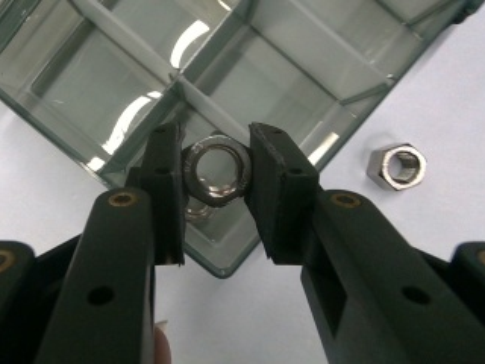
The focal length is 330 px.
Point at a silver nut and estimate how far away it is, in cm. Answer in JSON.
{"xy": [400, 153], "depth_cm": 15.6}
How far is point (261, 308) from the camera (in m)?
0.17
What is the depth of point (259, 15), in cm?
14.7
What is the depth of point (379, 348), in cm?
5.2
